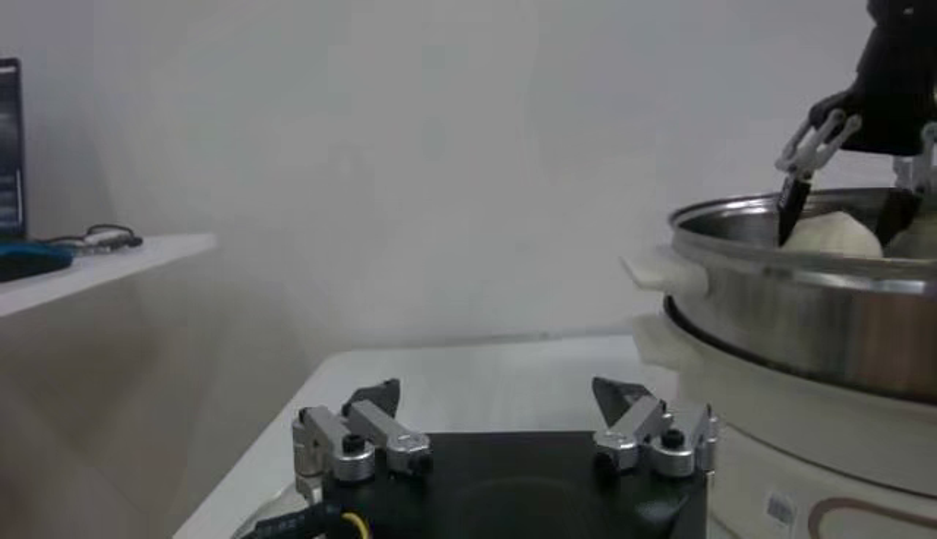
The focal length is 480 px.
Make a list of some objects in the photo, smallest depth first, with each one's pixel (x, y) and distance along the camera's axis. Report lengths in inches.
white wall shelf: [85, 273]; 17.7 in
black cable: [132, 239]; 23.2 in

